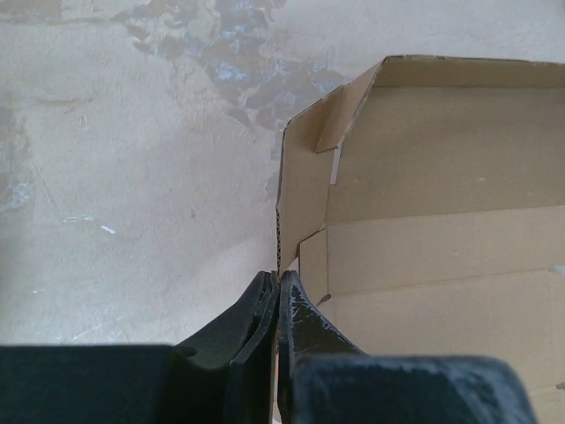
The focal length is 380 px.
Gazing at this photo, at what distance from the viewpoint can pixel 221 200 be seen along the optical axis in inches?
10.34

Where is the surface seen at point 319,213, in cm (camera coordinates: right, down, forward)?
(2.2, 0.1, 22.2)

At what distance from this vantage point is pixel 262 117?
279mm

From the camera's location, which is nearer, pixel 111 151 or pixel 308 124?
pixel 308 124

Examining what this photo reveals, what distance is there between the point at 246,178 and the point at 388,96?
117 mm

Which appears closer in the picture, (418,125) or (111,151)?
(418,125)

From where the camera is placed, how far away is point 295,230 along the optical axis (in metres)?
0.199

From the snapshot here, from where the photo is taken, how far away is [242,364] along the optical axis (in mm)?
60

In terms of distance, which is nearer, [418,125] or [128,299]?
[418,125]

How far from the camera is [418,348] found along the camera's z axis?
0.256m

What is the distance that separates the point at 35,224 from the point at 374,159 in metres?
0.208

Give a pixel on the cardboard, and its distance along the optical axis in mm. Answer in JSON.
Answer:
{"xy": [467, 168], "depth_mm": 224}

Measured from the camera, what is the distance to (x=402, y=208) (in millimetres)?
236

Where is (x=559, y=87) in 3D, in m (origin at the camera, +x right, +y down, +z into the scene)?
(0.148, -0.066, 0.194)

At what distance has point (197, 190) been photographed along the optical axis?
0.261m

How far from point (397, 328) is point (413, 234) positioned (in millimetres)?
65

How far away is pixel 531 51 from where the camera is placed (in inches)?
13.55

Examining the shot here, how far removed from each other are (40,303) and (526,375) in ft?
1.097
